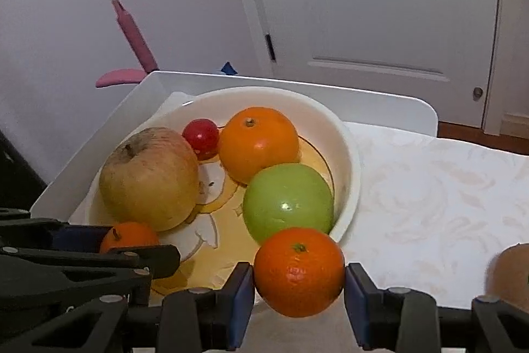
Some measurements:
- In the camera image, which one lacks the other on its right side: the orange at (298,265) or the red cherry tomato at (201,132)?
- the orange
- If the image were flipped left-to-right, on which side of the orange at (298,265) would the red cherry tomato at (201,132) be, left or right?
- right
